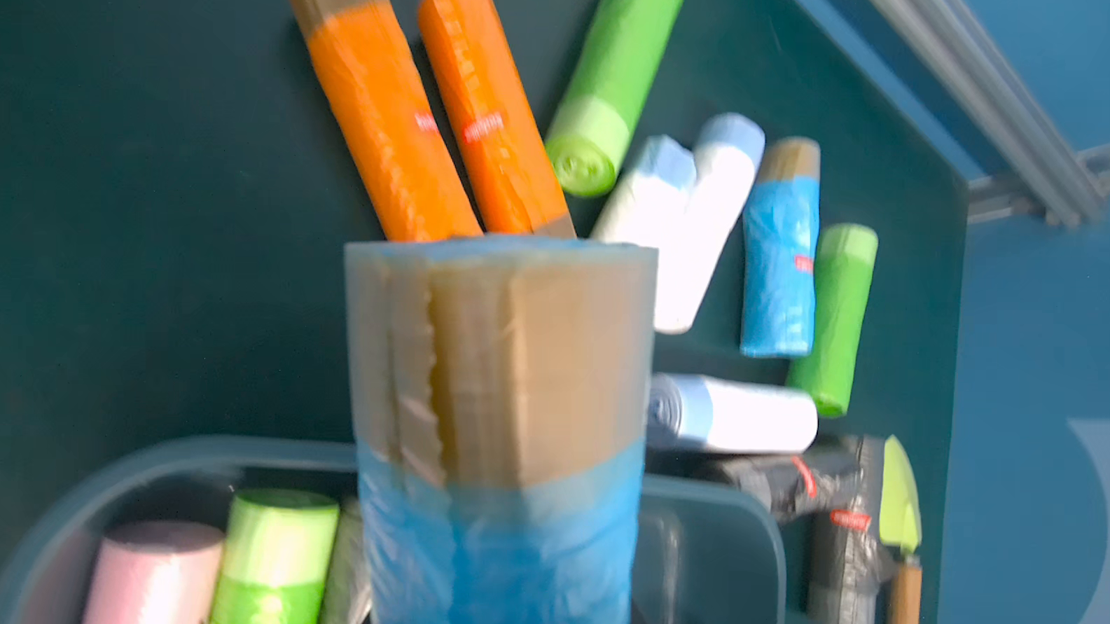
[request] Image-space vertical direction needed to move the blue roll at pixel (x=781, y=221) onto the green roll at pixel (x=599, y=108): up or down?
[reply] up
[request] Going by the photo, to move the blue roll at pixel (x=781, y=221) to where the green roll at pixel (x=599, y=108) is, would you go right or left?
[reply] left
[request] Which horizontal direction does the blue roll at pixel (x=781, y=221) take toward the orange roll at pixel (x=515, y=186) in this image, right or left?
[reply] left
